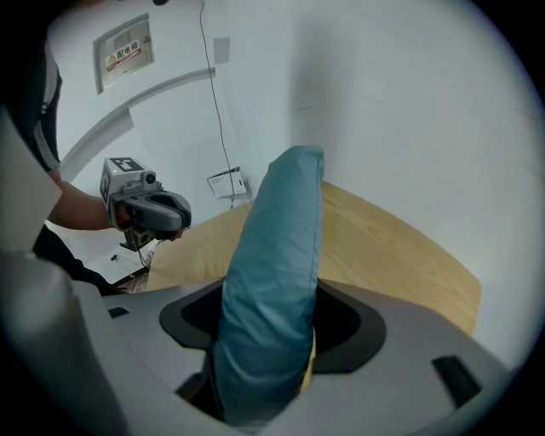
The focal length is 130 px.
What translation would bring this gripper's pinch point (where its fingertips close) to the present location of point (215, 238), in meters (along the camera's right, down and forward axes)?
(-0.147, 0.006, 0.213)

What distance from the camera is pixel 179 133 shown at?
0.704 m

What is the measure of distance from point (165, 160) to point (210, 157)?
351mm

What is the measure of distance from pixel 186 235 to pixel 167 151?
83.5 centimetres

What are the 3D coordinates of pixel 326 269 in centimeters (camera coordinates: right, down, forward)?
(9.6, 9.8, 21.3)

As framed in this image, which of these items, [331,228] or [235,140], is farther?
[235,140]

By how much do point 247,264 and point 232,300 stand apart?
0.077 ft

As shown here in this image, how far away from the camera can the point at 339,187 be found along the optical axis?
39.0 cm

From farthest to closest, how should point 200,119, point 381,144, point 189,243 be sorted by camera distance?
point 200,119, point 189,243, point 381,144

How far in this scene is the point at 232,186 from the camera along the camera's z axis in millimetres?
1041

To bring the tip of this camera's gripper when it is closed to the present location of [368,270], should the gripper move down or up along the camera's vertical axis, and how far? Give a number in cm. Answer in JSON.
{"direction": "down", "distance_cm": 4.6}

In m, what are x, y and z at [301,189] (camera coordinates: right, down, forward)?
(0.021, -0.020, 0.097)

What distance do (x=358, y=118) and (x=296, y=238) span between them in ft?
1.128

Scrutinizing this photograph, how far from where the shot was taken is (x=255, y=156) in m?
0.848

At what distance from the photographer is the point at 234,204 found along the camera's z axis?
1197mm

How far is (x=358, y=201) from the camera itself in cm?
32.7

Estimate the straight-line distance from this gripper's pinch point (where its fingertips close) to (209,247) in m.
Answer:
0.248

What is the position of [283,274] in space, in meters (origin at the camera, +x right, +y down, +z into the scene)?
(0.005, 0.033, 0.067)

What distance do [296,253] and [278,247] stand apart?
0.039 feet

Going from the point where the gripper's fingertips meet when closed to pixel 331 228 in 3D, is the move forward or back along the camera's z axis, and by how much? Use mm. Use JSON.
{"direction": "forward", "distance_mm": 176}

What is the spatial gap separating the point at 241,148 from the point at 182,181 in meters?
0.553

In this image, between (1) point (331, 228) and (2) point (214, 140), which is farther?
(2) point (214, 140)

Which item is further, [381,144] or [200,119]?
[200,119]

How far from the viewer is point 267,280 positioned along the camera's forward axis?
6.7cm

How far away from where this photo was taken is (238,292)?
6.7 cm

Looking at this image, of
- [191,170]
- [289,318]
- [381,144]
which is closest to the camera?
[289,318]

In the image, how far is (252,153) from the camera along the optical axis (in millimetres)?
862
